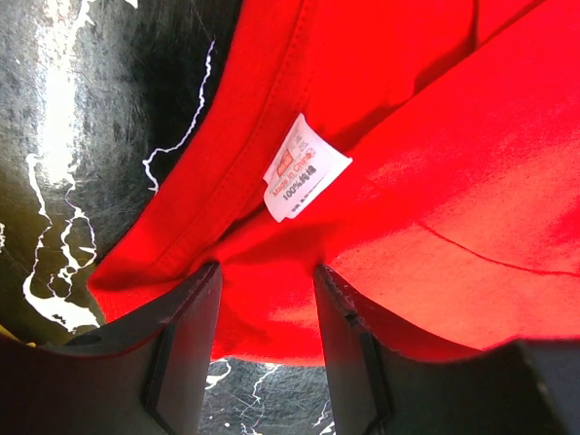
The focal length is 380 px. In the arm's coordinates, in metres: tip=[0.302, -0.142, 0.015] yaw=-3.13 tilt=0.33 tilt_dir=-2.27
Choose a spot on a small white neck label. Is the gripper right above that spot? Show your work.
Small white neck label: pixel (306, 164)
Spot straight below the gripper: (263, 270)
Error right in the picture: about 0.012 m
Error up in the picture: about 0.050 m
Picture right, in the arm's axes = (cos(yaw), sin(yaw)) = (cos(-3.13), sin(-3.13)) = (-1.000, -0.012)
Picture up, in the arm's axes = (-sin(yaw), cos(yaw)) = (0.012, -1.000)
Move = error right * picture right + error up * picture up = 0.012 * (-1.000, -0.012) + 0.050 * (0.012, -1.000) = (-0.011, -0.050) m
Goal = tip + move = (0.302, -0.142) + (-0.011, -0.050) = (0.291, -0.192) m
Length of the move = sqrt((-0.011)^2 + (-0.050)^2) = 0.051 m
Lined up (within 0.02 m)? 0.051 >= 0.02, so no
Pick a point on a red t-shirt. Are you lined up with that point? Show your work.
Red t-shirt: pixel (447, 89)
Spot straight below the gripper: (263, 270)
Error right in the picture: about 0.060 m
Error up in the picture: about 0.069 m
Picture right, in the arm's axes = (cos(yaw), sin(yaw)) = (cos(-3.13), sin(-3.13)) = (-1.000, -0.012)
Picture up, in the arm's axes = (-sin(yaw), cos(yaw)) = (0.012, -1.000)
Move = error right * picture right + error up * picture up = 0.060 * (-1.000, -0.012) + 0.069 * (0.012, -1.000) = (-0.059, -0.070) m
Goal = tip + move = (0.302, -0.142) + (-0.059, -0.070) = (0.243, -0.212) m
Length of the move = sqrt((-0.059)^2 + (-0.070)^2) = 0.092 m
Lined up (within 0.02 m)? 0.092 >= 0.02, so no
